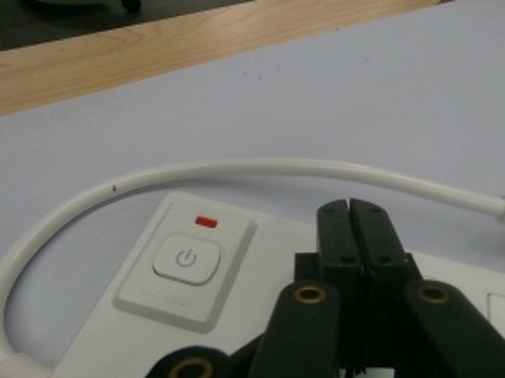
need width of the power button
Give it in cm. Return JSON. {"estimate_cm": 1.8}
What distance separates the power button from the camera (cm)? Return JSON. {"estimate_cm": 11.0}
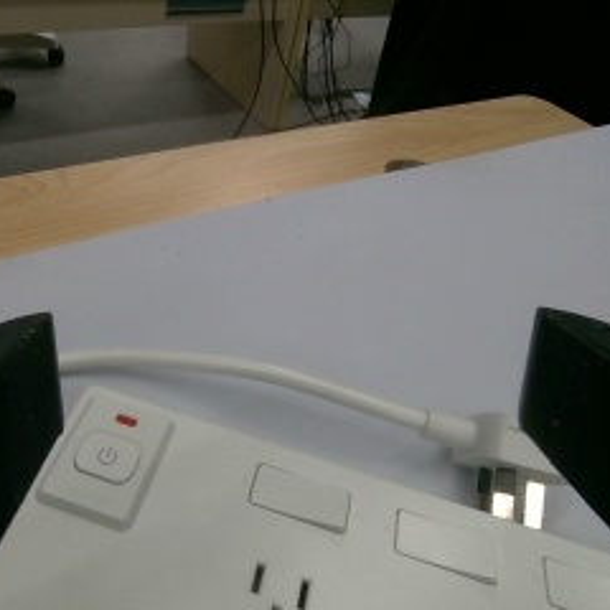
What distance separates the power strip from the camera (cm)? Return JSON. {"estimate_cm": 15.7}
